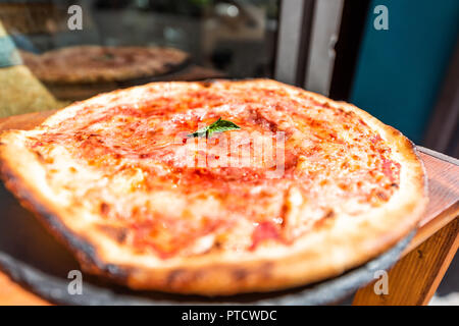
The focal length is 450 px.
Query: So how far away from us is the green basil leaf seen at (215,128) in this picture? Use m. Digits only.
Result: 0.342
